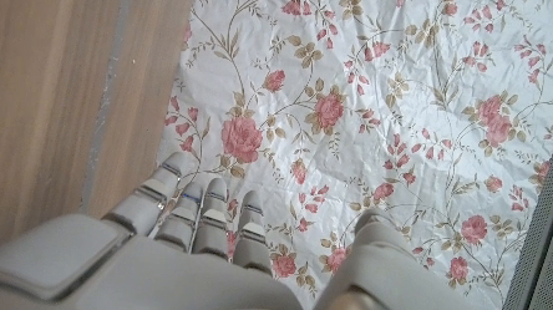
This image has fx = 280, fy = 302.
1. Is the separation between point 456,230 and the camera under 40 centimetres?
No
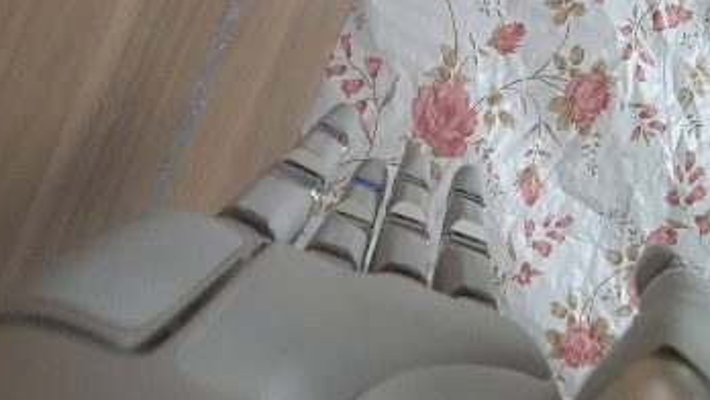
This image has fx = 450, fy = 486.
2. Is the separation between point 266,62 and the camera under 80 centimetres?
Yes
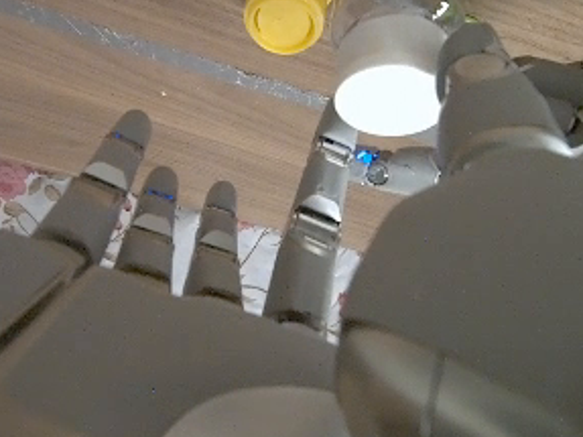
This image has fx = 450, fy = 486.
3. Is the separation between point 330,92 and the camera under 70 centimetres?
Yes
